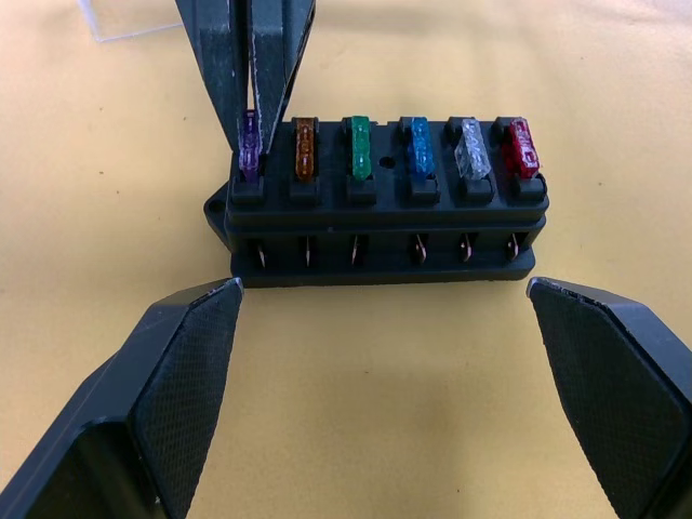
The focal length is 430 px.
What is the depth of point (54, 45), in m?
0.186
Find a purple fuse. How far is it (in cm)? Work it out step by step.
Location: (249, 159)
Edges: (249, 110), (249, 182)
Apparent size = 182 - 110 = 72 px
Physical size ~ 1.9 cm
Distance from the camera = focal length * physical size / apparent size = 430 * 1.9 / 72 = 11.3 cm
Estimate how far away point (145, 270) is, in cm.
13.5
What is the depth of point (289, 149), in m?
0.124
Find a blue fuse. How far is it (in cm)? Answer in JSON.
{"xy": [422, 157], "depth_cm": 11.9}
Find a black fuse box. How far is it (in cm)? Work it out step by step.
Location: (335, 229)
Edges: (205, 205), (547, 197)
Apparent size = sqrt((547 - 205)**2 + (205 - 197)**2) = 342 px
Physical size ~ 10.5 cm
Distance from the camera = focal length * physical size / apparent size = 430 * 10.5 / 342 = 13.2 cm
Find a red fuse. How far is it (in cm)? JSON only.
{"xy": [520, 156], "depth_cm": 12.0}
